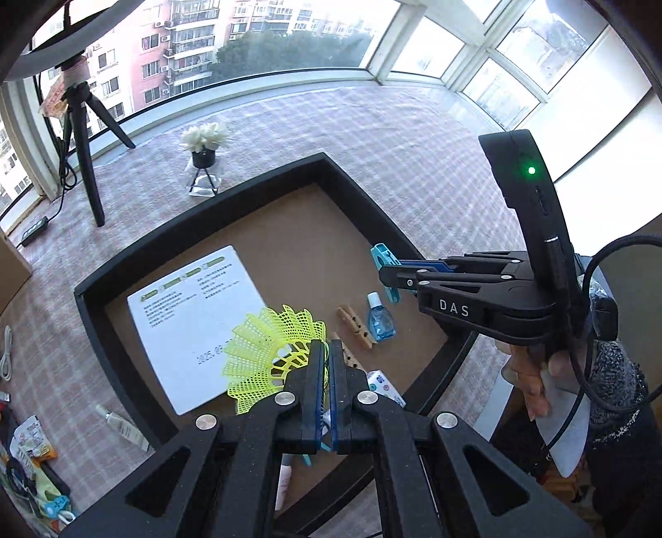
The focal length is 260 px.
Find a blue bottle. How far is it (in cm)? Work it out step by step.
Position in the image: (380, 322)
Endpoints: (369, 294), (386, 338)
Apparent size = √((386 - 369)² + (338 - 294)²) = 47 px
Real size ≈ 5.5 cm
Depth = focal length × real size / apparent size = 260 × 5.5 / 47 = 30.4 cm
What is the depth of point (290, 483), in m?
0.19
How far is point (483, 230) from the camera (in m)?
0.46
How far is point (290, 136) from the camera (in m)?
0.38
